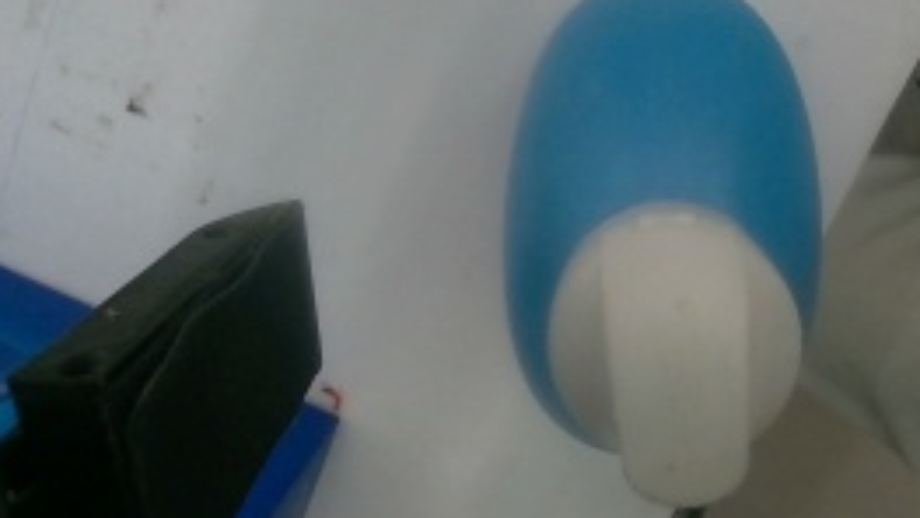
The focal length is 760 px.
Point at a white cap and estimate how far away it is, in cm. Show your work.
Location: (676, 327)
Endpoints: (584, 240), (755, 435)
Span in pixels = sqrt((755 - 584)^2 + (435 - 240)^2) = 259 px
Actual span ≈ 3.2 cm
Depth = focal length * actual span / span in pixels = 760 * 3.2 / 259 = 9.4 cm
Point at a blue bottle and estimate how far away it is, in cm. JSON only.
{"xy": [666, 211], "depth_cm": 10.2}
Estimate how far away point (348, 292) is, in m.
0.299
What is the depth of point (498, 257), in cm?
29.3
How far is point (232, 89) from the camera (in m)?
0.285
